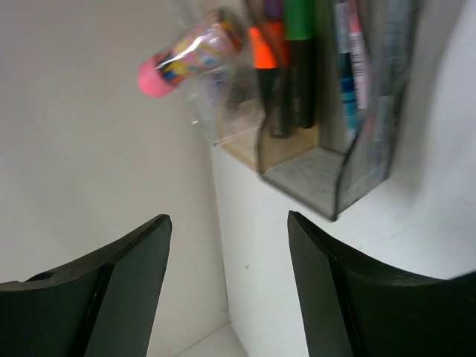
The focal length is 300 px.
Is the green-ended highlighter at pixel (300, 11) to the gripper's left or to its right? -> right
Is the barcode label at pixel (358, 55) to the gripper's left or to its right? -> right
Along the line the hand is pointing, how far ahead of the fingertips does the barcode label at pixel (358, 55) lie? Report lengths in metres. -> 0.099 m
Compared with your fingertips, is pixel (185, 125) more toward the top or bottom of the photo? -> top
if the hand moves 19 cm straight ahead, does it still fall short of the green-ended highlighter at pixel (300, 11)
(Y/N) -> N
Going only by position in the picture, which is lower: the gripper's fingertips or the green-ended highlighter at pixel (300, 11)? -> the gripper's fingertips
